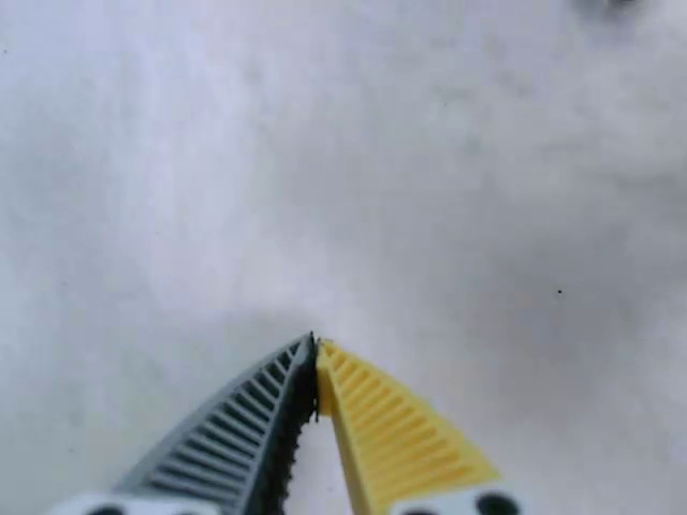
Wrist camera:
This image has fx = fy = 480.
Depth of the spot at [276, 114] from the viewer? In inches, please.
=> 6.4 inches
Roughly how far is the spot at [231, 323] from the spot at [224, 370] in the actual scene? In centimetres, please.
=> 1.4 centimetres
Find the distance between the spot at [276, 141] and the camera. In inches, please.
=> 6.3 inches
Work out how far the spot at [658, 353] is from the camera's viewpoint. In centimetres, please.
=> 13.9 centimetres
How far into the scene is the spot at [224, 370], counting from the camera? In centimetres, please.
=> 14.4 centimetres
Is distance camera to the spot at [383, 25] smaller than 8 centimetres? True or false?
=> false
